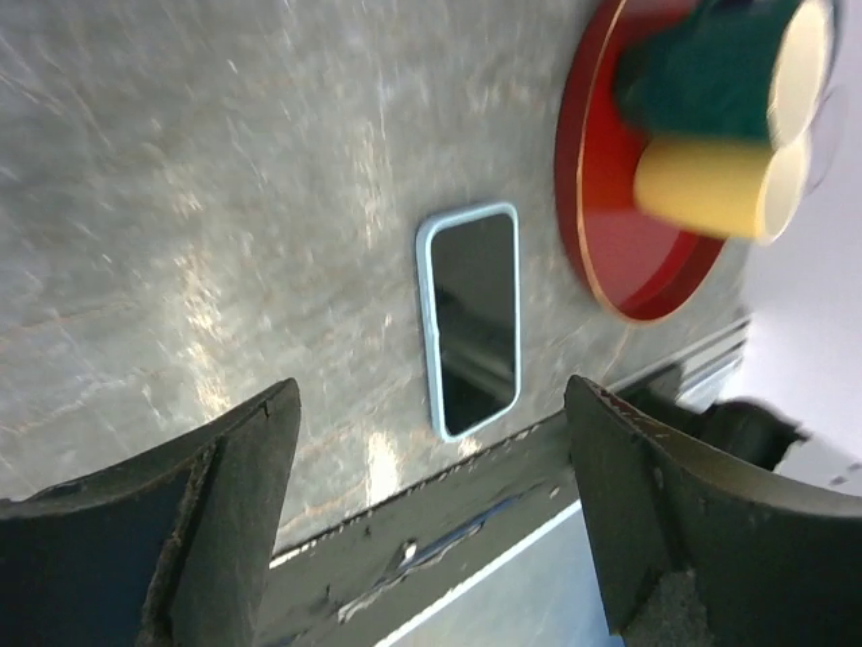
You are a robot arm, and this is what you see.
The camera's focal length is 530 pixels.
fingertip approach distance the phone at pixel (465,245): 157mm
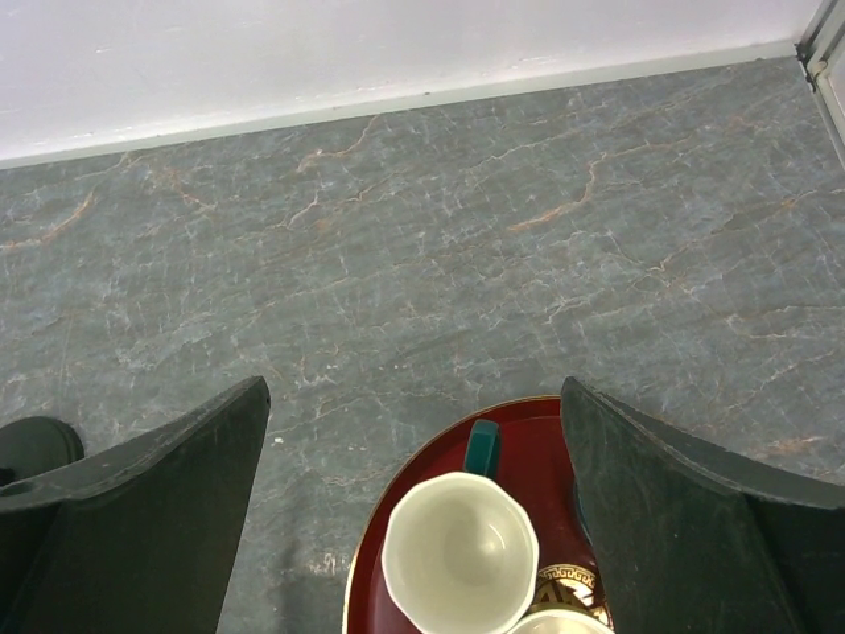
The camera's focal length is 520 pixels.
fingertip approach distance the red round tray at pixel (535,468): 82mm
